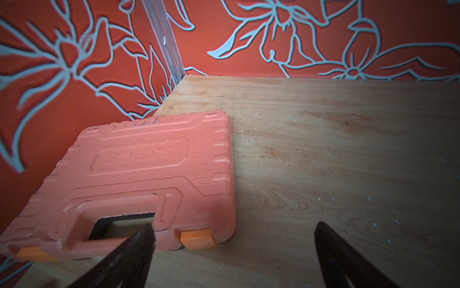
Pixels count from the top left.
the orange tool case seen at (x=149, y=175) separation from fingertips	15.5 cm
